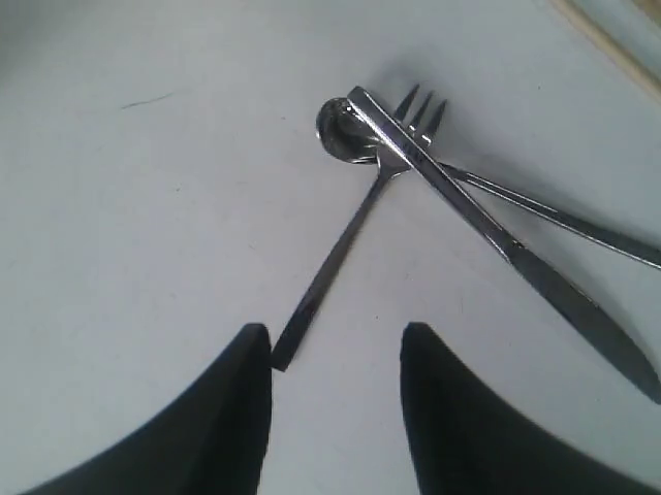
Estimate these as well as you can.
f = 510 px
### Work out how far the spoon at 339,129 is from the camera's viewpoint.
Somewhere near 24.9 centimetres.

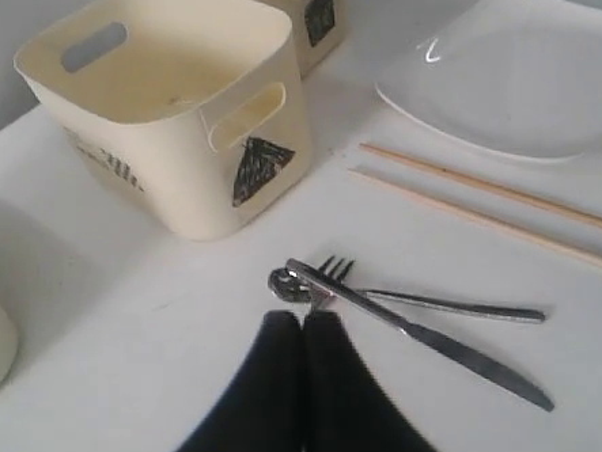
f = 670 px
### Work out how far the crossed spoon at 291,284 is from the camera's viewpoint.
Somewhere near 51.2 centimetres.

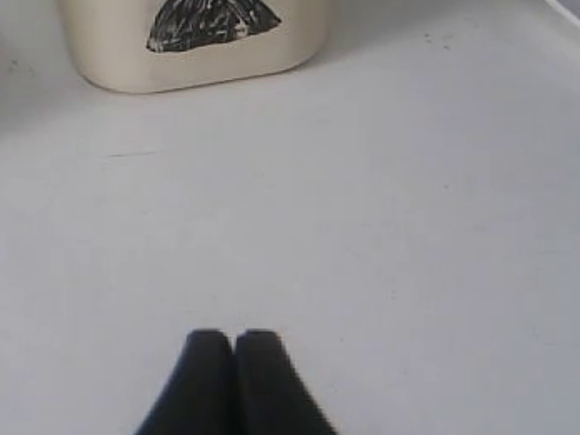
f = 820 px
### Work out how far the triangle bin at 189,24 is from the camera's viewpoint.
Somewhere near 43.2 centimetres.

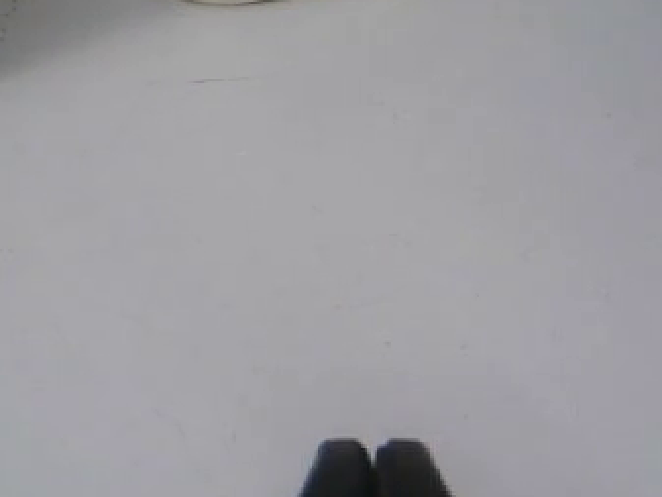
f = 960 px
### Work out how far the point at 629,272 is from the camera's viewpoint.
Somewhere near 31.3 centimetres.

